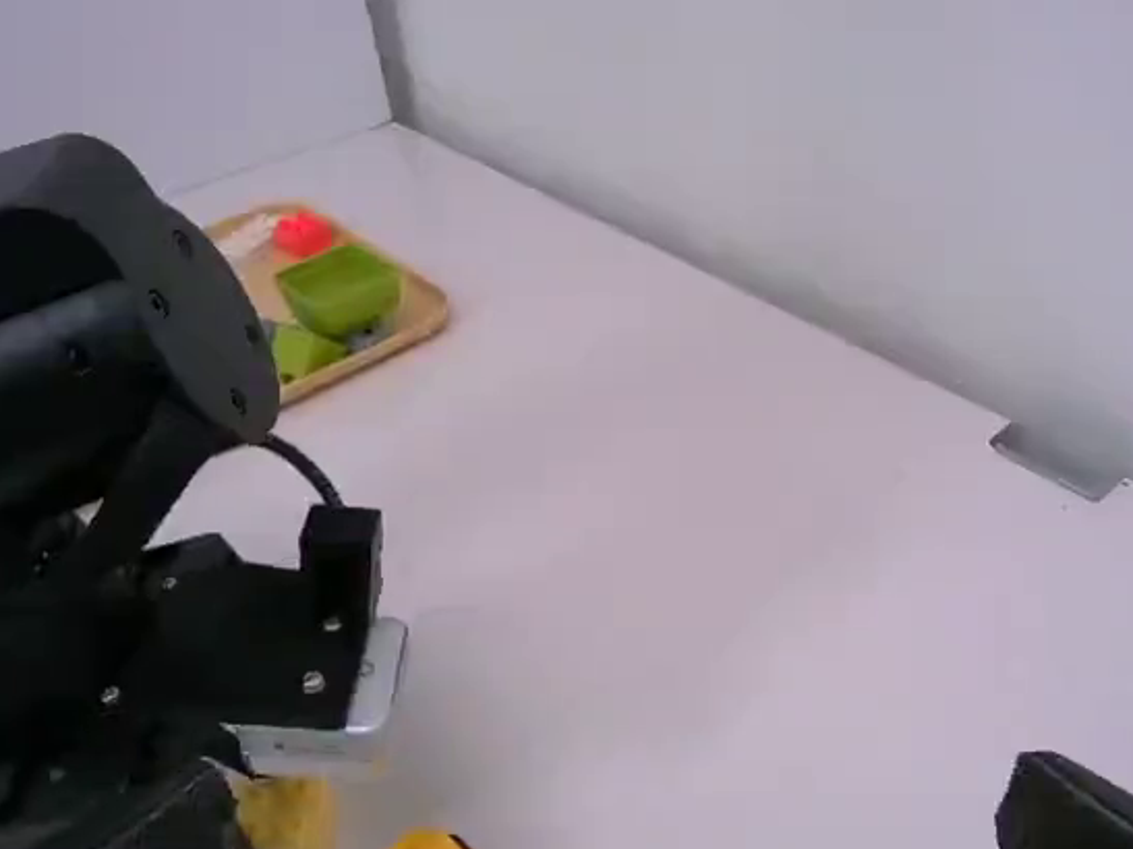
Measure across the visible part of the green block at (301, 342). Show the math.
Physical span ≈ 3.2 cm
Opposite edges: (292, 324), (315, 369)
Apparent span = √((315 − 292)² + (369 − 324)²) = 51 px
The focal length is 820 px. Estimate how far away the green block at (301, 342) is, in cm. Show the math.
Distance = focal length × physical span / apparent span = 820 × 3.2 / 51 = 51.5 cm
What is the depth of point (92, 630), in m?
0.212
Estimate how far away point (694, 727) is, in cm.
34.1
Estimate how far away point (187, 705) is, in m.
0.213
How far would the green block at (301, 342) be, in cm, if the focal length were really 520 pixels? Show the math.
Distance = focal length × physical span / apparent span = 520 × 3.2 / 51 = 32.6 cm
